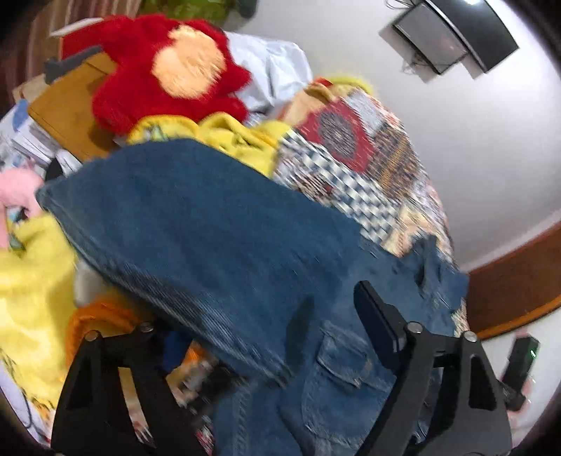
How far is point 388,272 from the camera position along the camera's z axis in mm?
291

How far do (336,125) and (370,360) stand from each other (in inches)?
16.72

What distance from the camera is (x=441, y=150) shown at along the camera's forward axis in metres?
1.15

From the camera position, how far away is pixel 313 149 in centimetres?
27.9

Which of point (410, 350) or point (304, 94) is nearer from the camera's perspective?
point (410, 350)

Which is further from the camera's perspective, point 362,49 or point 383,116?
point 362,49

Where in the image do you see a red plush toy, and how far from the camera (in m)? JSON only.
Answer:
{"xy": [164, 70], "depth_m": 0.201}

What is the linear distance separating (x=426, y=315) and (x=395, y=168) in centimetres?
36.4

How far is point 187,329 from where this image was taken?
0.07m

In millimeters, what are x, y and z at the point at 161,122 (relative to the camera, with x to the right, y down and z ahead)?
(-141, -123, 205)

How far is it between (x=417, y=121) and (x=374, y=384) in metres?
1.50

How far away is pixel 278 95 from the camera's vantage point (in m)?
0.54

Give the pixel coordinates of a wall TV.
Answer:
(466, 31)

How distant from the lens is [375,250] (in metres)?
0.30

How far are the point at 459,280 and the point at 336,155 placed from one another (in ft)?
1.20

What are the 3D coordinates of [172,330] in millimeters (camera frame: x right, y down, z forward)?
(-46, 44, 75)

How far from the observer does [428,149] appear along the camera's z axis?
3.917 feet

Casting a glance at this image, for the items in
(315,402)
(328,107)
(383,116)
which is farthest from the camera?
(383,116)

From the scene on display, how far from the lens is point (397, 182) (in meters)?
0.48
